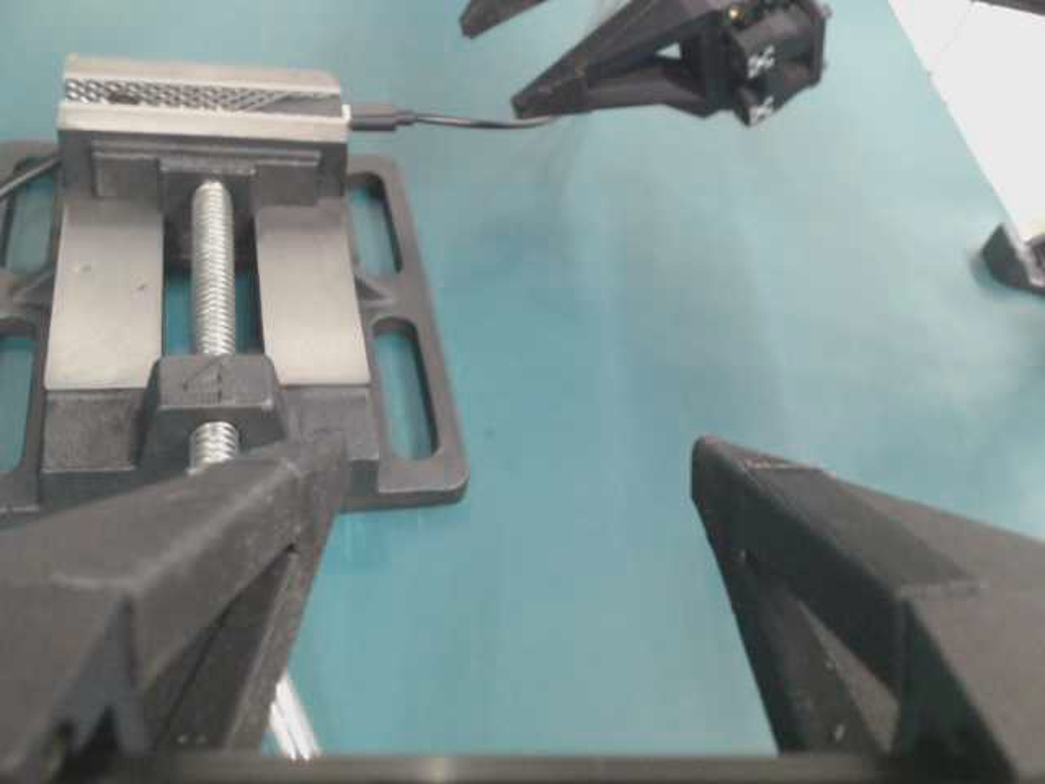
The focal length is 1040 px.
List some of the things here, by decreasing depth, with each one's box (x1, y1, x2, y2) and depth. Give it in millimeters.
black plastic part: [513, 0, 828, 124], 374 mm
gray metal vise: [0, 56, 467, 516], 319 mm
black plastic part: [0, 157, 469, 526], 293 mm

